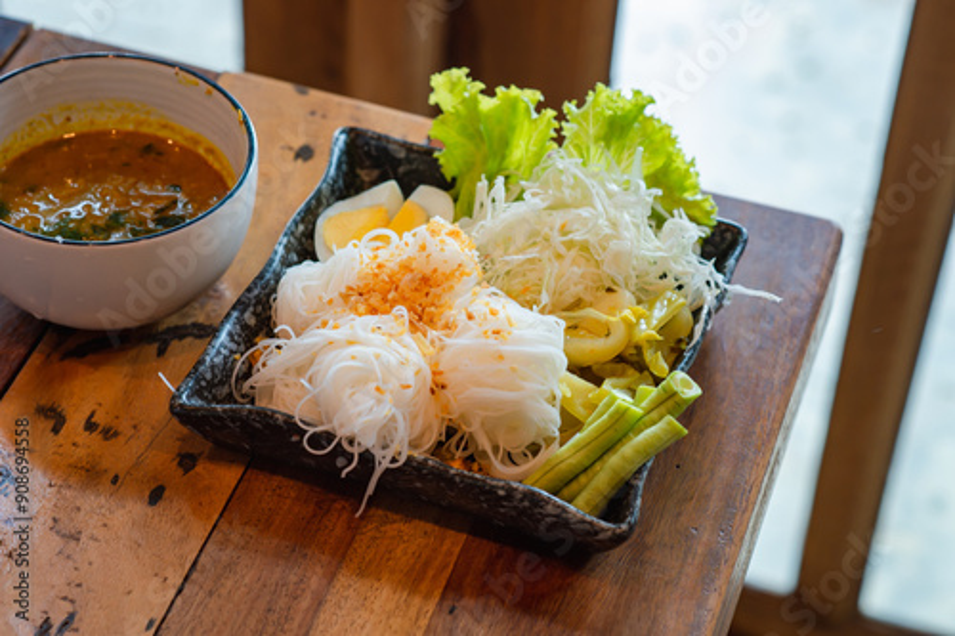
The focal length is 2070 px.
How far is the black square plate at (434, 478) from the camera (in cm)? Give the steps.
Edge pixels: (187, 373), (641, 511)
Real size ~ 18.7 cm
Size in pixels = sqrt((641 - 187)**2 + (511 - 373)**2) = 475 px
Depth = focal length * real size / size in pixels = 2070 * 18.7 / 475 = 81.5 cm
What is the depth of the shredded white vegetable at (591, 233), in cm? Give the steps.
Edge pixels: (471, 238), (705, 229)
Real size ~ 10.1 cm
Size in pixels = sqrt((705 - 471)**2 + (238 - 229)**2) = 234 px
Depth = focal length * real size / size in pixels = 2070 * 10.1 / 234 = 89.3 cm
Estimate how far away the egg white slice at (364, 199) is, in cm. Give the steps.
Edge pixels: (314, 245), (401, 189)
Real size ~ 4.6 cm
Size in pixels = sqrt((401 - 314)**2 + (245 - 189)**2) = 103 px
Depth = focal length * real size / size in pixels = 2070 * 4.6 / 103 = 92.4 cm
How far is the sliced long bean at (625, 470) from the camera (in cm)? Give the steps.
Edge pixels: (578, 509), (676, 419)
Real size ~ 5.2 cm
Size in pixels = sqrt((676 - 578)**2 + (509 - 419)**2) = 133 px
Depth = focal length * real size / size in pixels = 2070 * 5.2 / 133 = 80.9 cm
